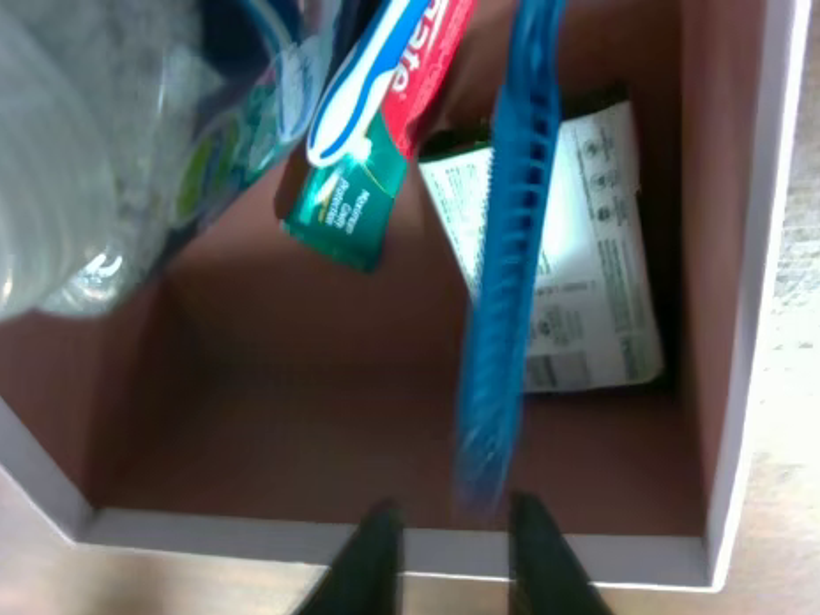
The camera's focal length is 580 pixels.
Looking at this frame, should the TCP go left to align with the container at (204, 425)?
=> Yes.
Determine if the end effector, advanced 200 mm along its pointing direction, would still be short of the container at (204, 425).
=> No.
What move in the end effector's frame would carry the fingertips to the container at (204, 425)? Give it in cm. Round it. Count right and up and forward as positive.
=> (-9, -6, 11)
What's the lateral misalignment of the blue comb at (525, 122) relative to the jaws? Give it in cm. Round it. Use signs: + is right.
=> 2
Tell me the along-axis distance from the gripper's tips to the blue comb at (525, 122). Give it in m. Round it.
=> 0.06
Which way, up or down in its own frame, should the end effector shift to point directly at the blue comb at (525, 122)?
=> up
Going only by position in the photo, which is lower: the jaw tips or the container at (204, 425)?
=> The jaw tips.
